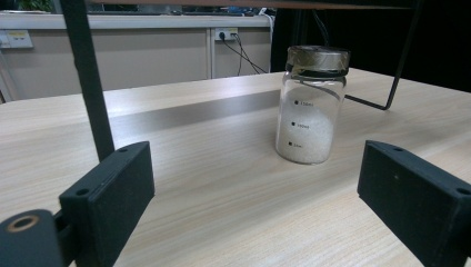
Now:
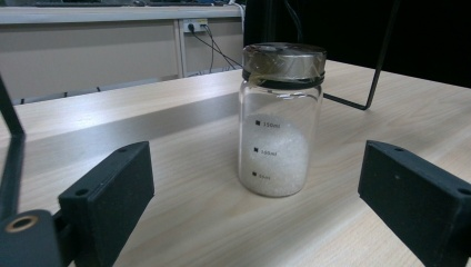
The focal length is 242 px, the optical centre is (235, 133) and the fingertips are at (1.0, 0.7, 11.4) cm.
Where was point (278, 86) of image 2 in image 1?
[313, 75]
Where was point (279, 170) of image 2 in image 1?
[310, 141]
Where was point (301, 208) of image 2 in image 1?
[326, 172]
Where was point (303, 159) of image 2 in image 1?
[329, 135]
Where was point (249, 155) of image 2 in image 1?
[287, 128]
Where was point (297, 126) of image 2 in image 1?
[326, 106]
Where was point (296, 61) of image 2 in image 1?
[327, 57]
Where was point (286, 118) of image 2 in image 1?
[318, 99]
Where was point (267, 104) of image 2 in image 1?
[303, 88]
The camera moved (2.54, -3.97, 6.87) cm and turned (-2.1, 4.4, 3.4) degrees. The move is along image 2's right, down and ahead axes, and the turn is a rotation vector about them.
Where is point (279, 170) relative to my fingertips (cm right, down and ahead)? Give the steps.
In image 1: (310, 141)
Lens distortion: small
Corrected for the turn = (310, 141) rotated by (2.1, -4.4, -3.4) degrees = (290, 128)
Disparity in y = 128 - 170 = -42 px
Pixels from centre = 128 - 133 = -5 px
Depth = (focal length * move down - pixels from centre * move ahead) / disparity = (242 * (-3.97) - (-5) * 6.87) / (-42) = (-960.74 - (-34.35)) / (-42) = -926.39 / (-42) = 22.1 cm
Right of the camera = (x - centre x) * depth / focal length = (279 - 235) * 22.1 / 242 = 4.0 cm
Down from the camera = (y - centre y) * depth / focal length = (170 - 133) * 22.1 / 242 = 3.4 cm
Offset = (right, down, depth) - fingertips = (4.0, 3.4, 22.1) - (1.0, 0.7, 11.4) = (3.0, 2.7, 10.7) cm
If I closed now, would that point be between the fingertips? no
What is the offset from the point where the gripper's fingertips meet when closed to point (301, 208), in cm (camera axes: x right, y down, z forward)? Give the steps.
In image 1: (326, 172)
Lens distortion: small
Corrected for the turn = (326, 172) rotated by (2.1, -4.4, -3.4) degrees = (307, 157)
Disparity in y = 157 - 208 = -51 px
Pixels from centre = 157 - 133 = 24 px
Depth = (focal length * move down - pixels from centre * move ahead) / disparity = (242 * (-3.97) - 24 * 6.87) / (-51) = (-960.74 - 164.88) / (-51) = -1125.62 / (-51) = 22.1 cm
Right of the camera = (x - centre x) * depth / focal length = (301 - 235) * 22.1 / 242 = 6.0 cm
Down from the camera = (y - centre y) * depth / focal length = (208 - 133) * 22.1 / 242 = 6.8 cm
Offset = (right, down, depth) - fingertips = (6.0, 6.8, 22.1) - (1.0, 0.7, 11.4) = (5.0, 6.1, 10.7) cm
If I closed now, would that point be between the fingertips? no
